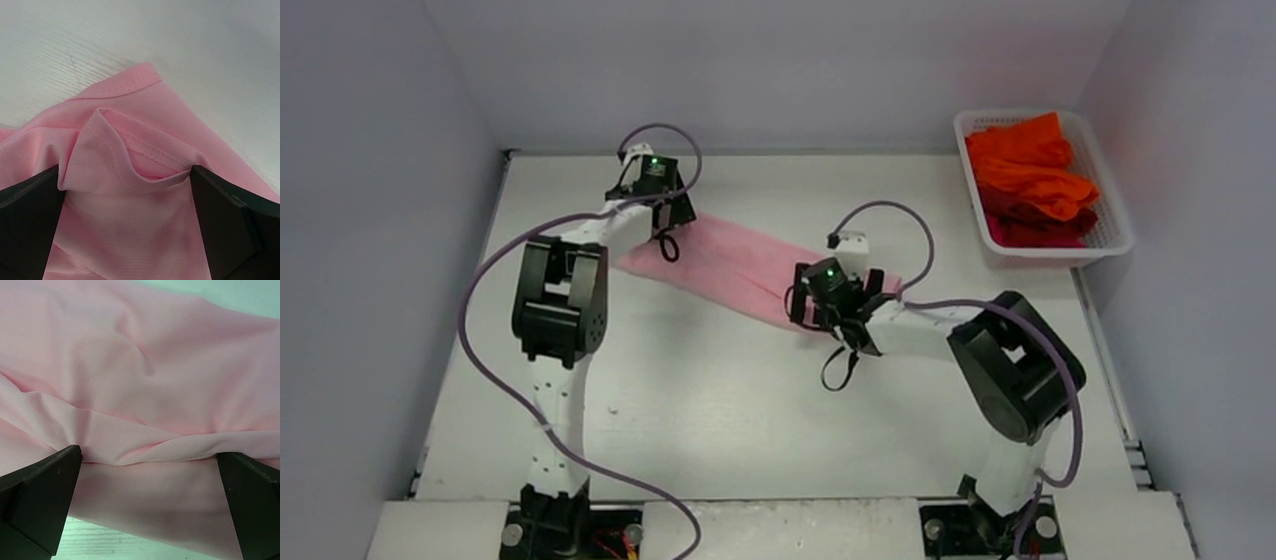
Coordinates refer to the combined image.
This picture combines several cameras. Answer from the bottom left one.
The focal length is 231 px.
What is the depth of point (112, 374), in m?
0.155
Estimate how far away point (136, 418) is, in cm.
15.5
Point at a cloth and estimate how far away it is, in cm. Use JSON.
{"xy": [167, 367], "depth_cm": 15.4}
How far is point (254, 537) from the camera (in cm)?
9.7
